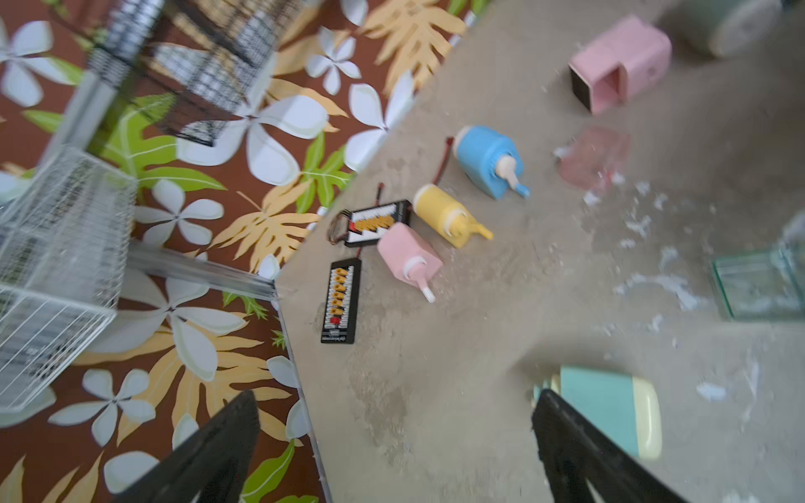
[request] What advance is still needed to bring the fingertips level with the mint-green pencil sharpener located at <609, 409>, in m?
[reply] 0.078
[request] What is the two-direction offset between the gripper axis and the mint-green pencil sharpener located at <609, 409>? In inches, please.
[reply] 6.4 right, 4.5 down
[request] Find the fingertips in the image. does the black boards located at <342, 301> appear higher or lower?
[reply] higher
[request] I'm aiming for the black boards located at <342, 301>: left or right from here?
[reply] left
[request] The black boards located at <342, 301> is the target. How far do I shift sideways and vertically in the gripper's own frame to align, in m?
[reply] 0.102 left, 0.223 down
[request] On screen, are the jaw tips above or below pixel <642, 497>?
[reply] above
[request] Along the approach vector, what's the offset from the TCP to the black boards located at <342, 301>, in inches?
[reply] 13.8
